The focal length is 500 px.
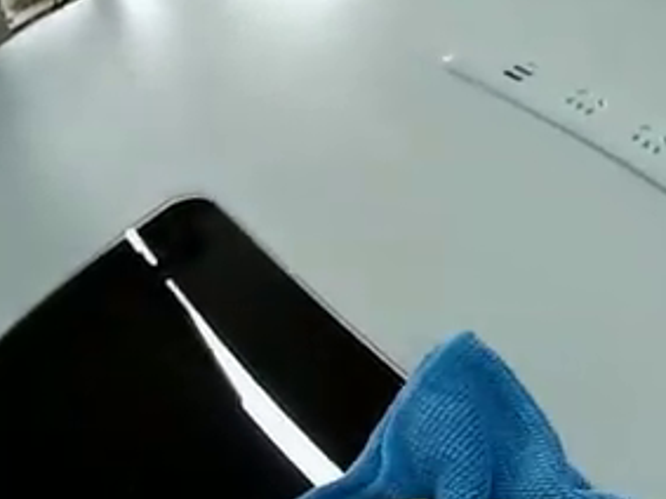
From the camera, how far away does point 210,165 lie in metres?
0.238

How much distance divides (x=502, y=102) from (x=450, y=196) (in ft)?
0.273

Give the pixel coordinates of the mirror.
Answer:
(158, 438)

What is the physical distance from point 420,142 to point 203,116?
0.403ft

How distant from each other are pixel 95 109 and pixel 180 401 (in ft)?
0.748

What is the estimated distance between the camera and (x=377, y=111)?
25.2 centimetres

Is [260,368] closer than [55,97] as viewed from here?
Yes

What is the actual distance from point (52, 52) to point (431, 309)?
1.392 ft

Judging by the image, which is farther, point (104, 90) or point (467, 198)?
point (104, 90)

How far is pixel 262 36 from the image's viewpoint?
1.076 ft

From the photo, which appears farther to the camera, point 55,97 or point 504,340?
point 55,97

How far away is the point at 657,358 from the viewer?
0.147 metres

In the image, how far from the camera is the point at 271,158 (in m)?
0.235

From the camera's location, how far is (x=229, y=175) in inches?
9.10

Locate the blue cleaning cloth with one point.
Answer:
(462, 438)

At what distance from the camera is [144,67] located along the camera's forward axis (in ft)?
1.062

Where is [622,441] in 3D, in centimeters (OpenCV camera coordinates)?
(9.1, 6.2, 13.1)

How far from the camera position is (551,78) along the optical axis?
0.264 meters

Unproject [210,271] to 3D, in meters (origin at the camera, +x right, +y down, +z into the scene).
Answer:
(-0.048, 0.008, 0.188)
